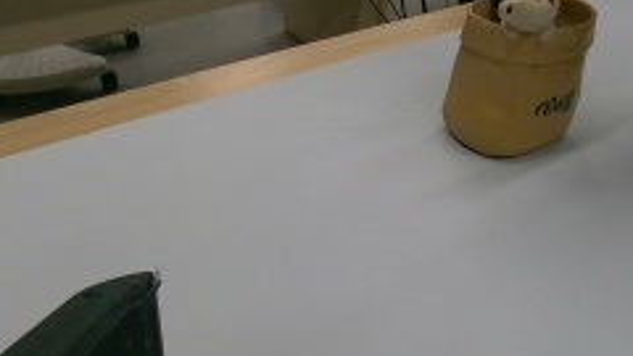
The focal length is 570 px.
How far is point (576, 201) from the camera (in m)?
0.321
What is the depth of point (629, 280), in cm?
27.2
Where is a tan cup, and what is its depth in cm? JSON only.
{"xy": [512, 93], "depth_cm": 32.6}
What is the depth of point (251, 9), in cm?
231.0
